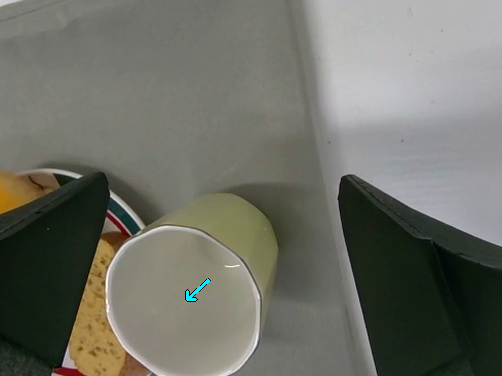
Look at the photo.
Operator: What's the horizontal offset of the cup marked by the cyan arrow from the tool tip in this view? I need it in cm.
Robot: The left-right offset of the cup marked by the cyan arrow with respect to the end effector is 2.2 cm to the left.
